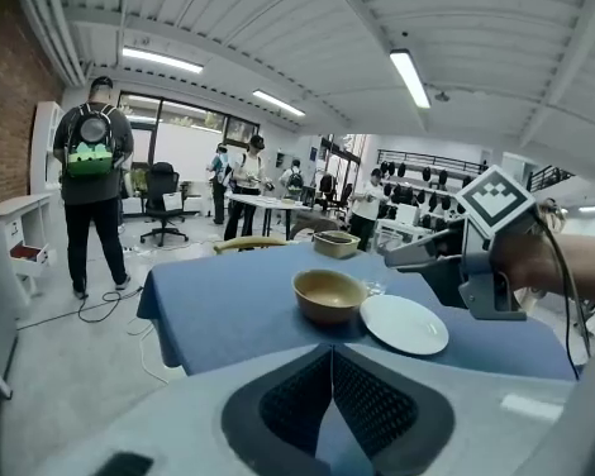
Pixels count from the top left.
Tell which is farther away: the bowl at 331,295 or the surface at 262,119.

The surface at 262,119.

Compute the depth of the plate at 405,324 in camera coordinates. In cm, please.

Roughly 25.5 centimetres.

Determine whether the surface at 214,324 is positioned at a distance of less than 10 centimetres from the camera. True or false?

False.

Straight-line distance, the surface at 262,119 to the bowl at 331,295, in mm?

Roughly 5528 millimetres.

